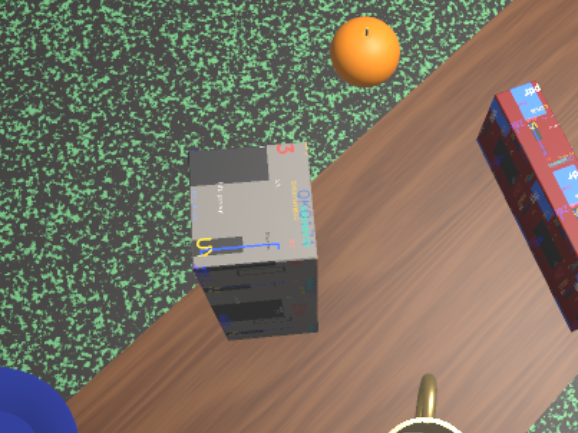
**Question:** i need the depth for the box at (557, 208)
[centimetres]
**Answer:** 62.3

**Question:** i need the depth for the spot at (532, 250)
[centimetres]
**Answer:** 69.6

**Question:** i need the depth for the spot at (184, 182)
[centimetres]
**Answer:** 73.5

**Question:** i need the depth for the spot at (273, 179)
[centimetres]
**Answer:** 51.2

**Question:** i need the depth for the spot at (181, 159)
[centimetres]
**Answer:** 74.2

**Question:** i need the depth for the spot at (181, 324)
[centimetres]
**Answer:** 69.2

